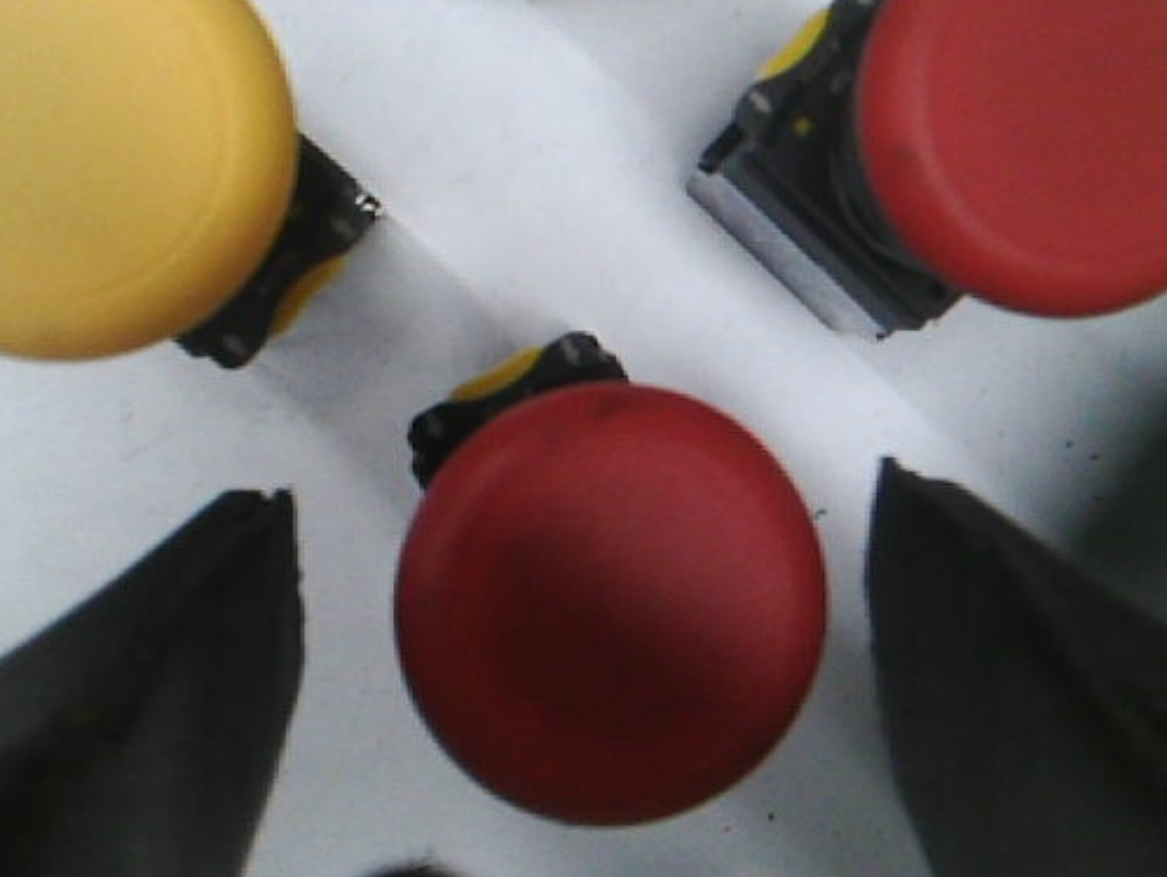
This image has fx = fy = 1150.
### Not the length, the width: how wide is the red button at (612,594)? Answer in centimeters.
4 centimetres

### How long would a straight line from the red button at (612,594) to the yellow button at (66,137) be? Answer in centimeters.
6 centimetres

